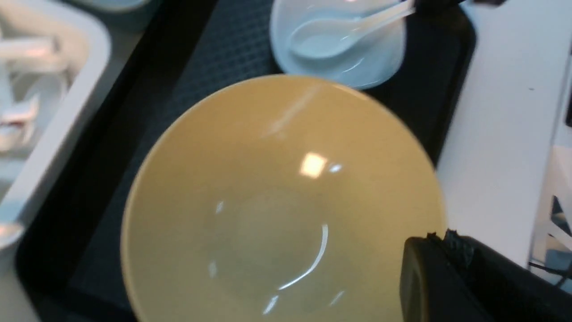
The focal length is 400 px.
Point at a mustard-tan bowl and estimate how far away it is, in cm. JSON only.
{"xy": [268, 201], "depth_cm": 36.6}
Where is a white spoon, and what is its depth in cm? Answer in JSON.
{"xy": [321, 40], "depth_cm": 41.3}
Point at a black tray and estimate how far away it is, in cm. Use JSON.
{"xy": [214, 49], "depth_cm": 41.1}
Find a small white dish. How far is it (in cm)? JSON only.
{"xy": [380, 57], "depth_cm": 40.8}
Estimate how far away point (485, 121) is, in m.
0.41
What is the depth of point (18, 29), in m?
0.34
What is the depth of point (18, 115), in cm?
30.6
